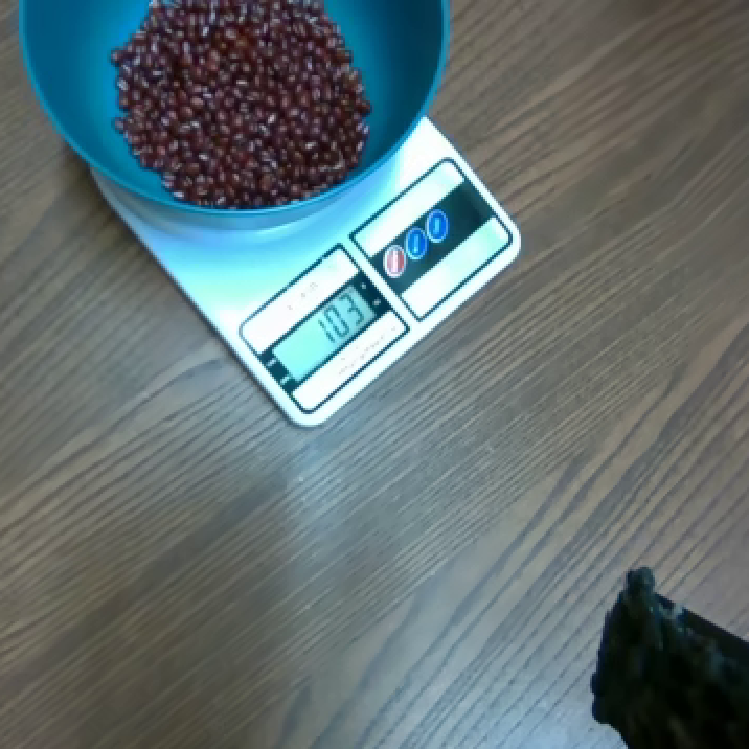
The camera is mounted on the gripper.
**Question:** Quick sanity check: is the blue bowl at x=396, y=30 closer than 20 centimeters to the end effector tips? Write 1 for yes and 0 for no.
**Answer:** 0

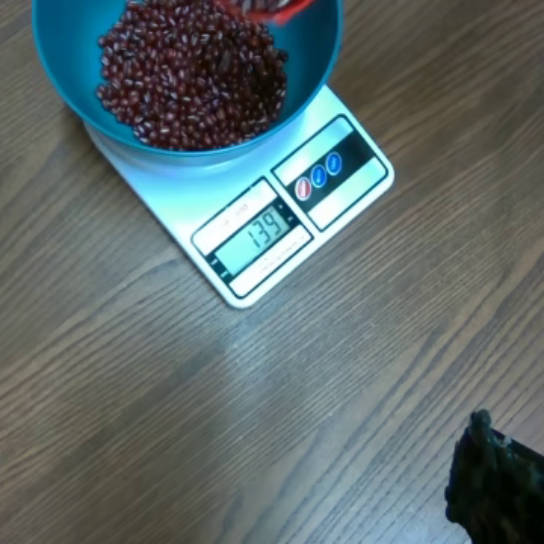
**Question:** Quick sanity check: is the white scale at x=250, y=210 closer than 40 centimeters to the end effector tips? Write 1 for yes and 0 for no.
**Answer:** 1

